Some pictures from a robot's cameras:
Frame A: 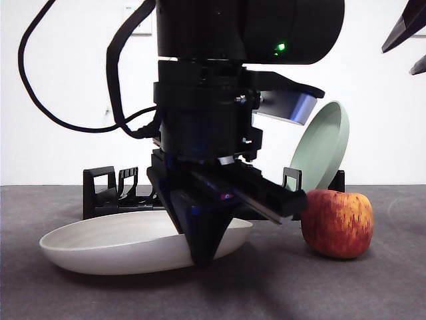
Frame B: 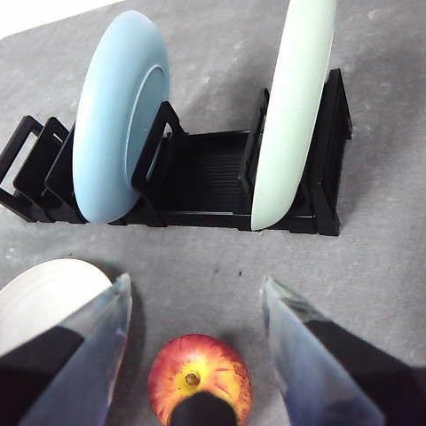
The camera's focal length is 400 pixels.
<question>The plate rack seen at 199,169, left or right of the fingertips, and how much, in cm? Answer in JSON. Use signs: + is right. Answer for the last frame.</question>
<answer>{"right_cm": 0.3}</answer>
